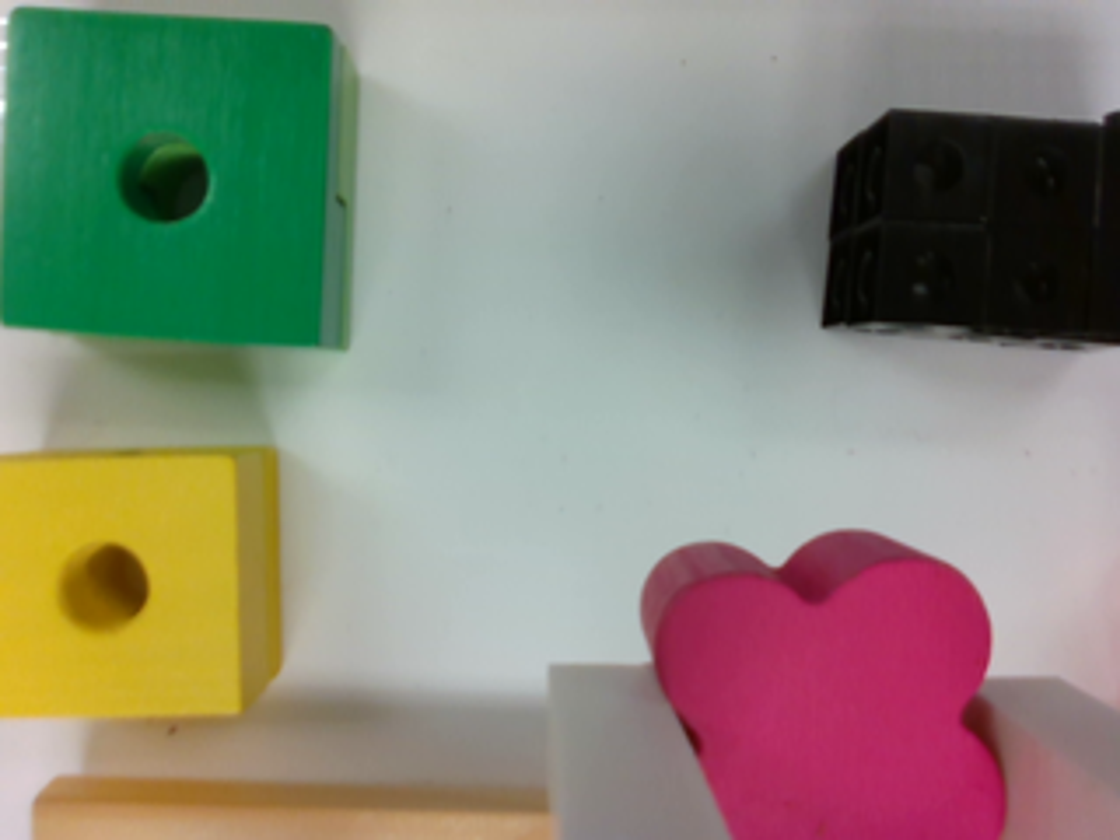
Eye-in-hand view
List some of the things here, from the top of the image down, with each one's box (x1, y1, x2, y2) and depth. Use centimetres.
green wooden block: [0, 7, 357, 346]; 21.8 cm
black plastic cube block: [858, 112, 994, 224]; 19.5 cm
black plastic cube block: [994, 119, 1102, 231]; 19.5 cm
black plastic cube block: [830, 136, 861, 238]; 22.3 cm
black plastic cube block: [844, 224, 990, 336]; 19.7 cm
black plastic cube block: [984, 228, 1092, 340]; 19.7 cm
yellow wooden block: [0, 448, 280, 718]; 22.3 cm

